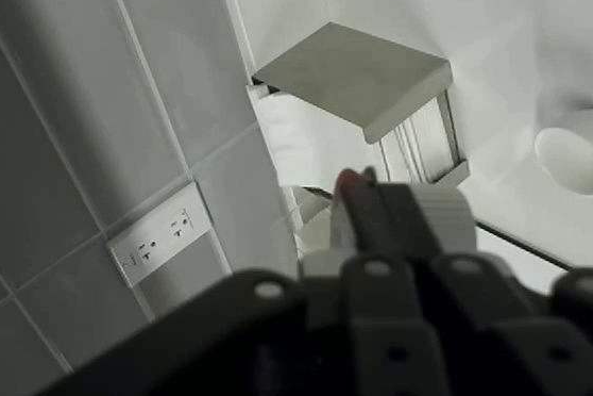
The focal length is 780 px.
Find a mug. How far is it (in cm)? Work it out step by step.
Position in the image: (582, 142)
Endpoints: (572, 192), (588, 109)
Size in pixels = sqrt((588 - 572)**2 + (192 - 109)**2) = 85 px
Real size ~ 6.6 cm
Distance = focal length * real size / size in pixels = 780 * 6.6 / 85 = 60.6 cm
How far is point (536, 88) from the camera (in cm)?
62.9
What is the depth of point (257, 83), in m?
0.788
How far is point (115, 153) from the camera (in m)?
0.743
